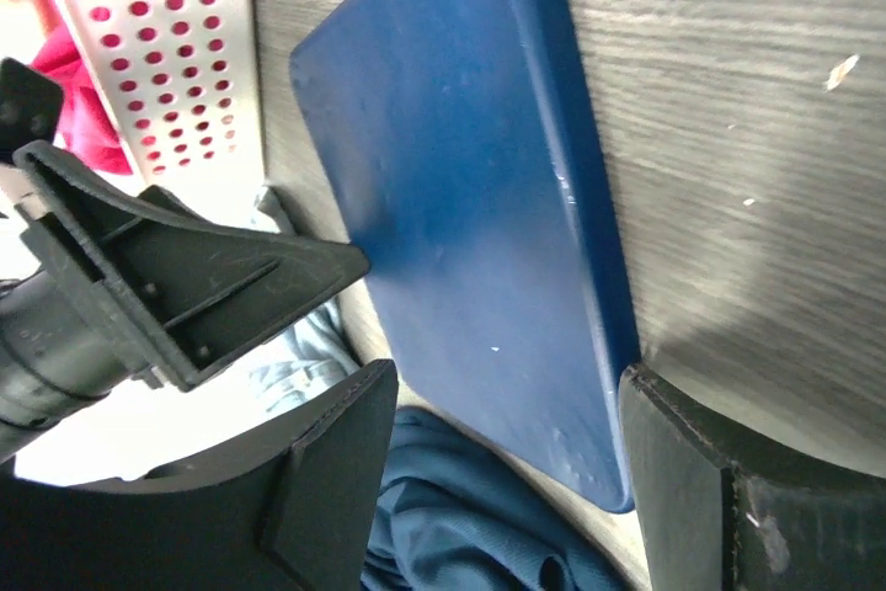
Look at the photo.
Does the cloth at 468,532 sit on the left-hand side of the gripper in this picture? Write 1 for yes and 0 for no.
=> 1
What depth would a depth sensor at the camera report for the cloth at 468,532, in cm?
=> approximately 25.5 centimetres
